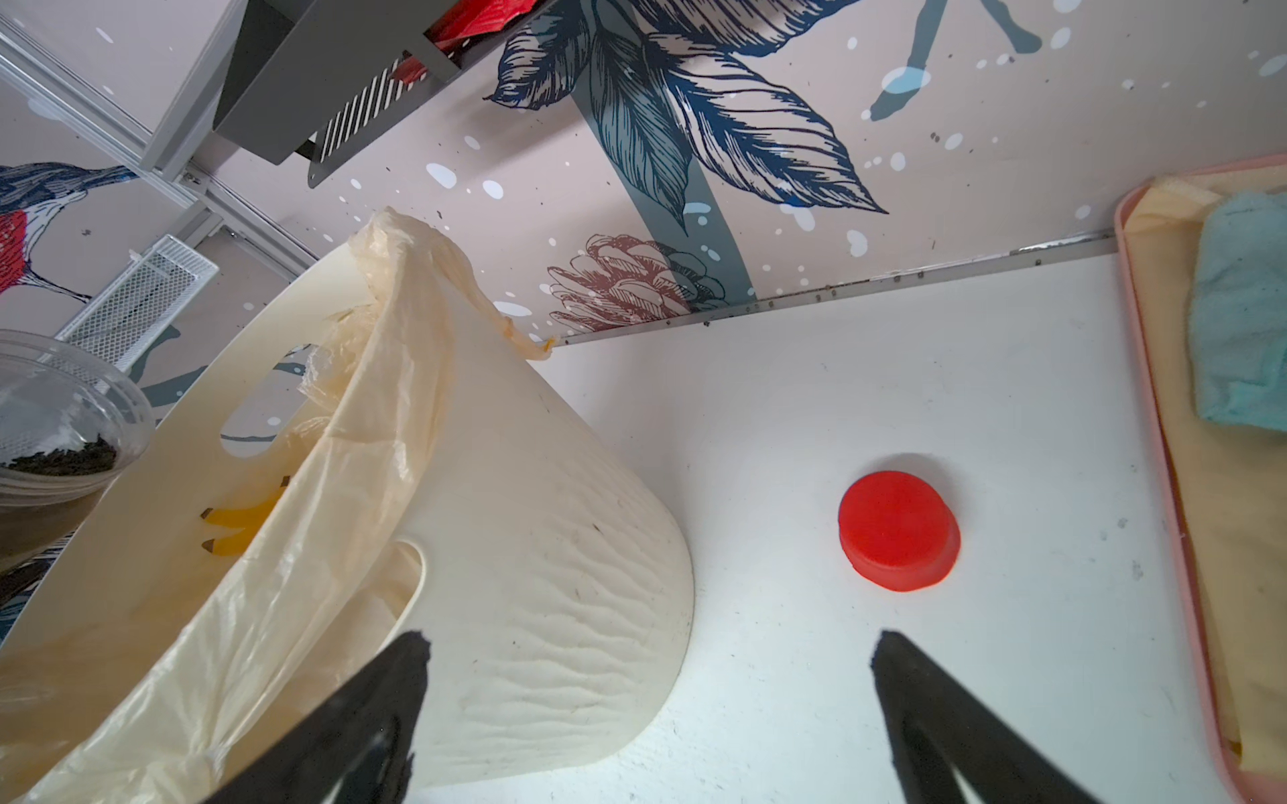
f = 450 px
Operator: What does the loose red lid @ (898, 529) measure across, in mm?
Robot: About 69 mm.
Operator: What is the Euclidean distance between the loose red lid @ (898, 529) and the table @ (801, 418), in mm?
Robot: Approximately 126 mm.
